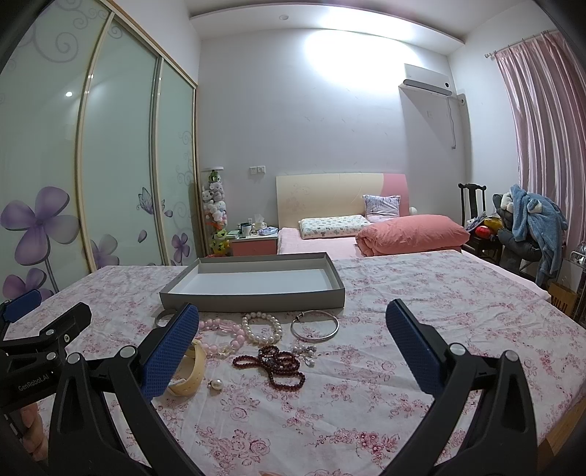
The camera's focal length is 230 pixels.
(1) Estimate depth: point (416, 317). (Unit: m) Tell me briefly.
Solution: 0.29 m from the camera.
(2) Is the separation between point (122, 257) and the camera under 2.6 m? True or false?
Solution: True.
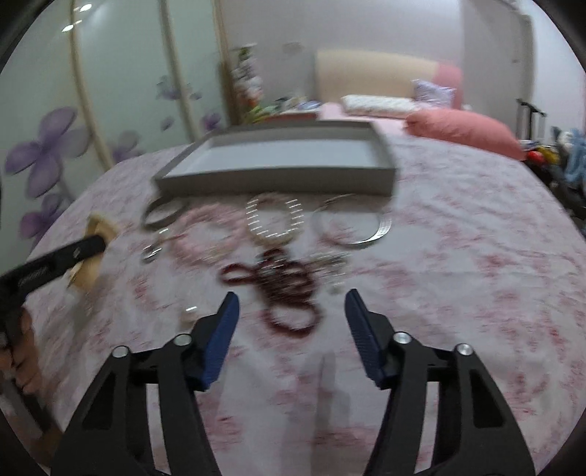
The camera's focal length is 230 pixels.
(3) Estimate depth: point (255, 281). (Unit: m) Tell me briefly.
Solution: 0.17 m from the camera.
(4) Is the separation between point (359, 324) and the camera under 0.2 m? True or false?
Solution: True.
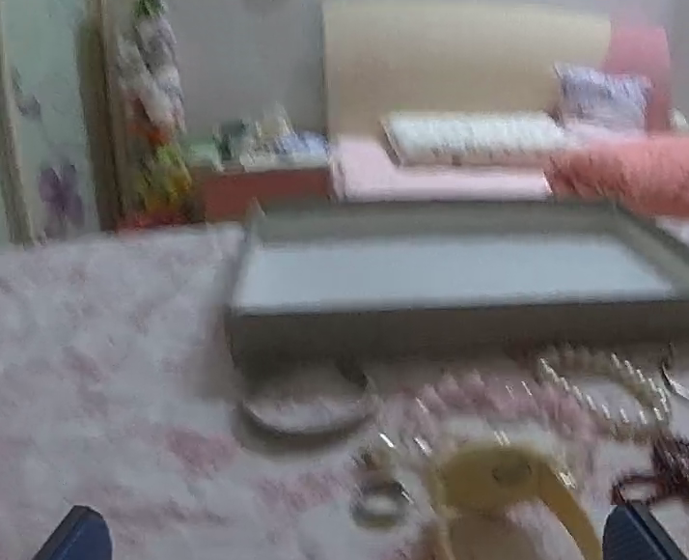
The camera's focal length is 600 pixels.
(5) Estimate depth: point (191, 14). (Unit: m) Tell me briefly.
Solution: 2.11 m from the camera.
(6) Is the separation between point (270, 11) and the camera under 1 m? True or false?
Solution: False.
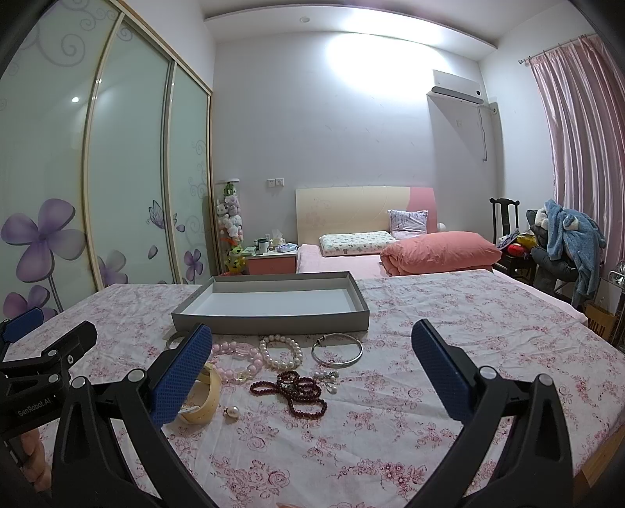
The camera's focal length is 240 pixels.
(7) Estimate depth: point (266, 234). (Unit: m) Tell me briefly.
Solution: 2.42 m from the camera.
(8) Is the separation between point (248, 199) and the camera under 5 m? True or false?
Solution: True.
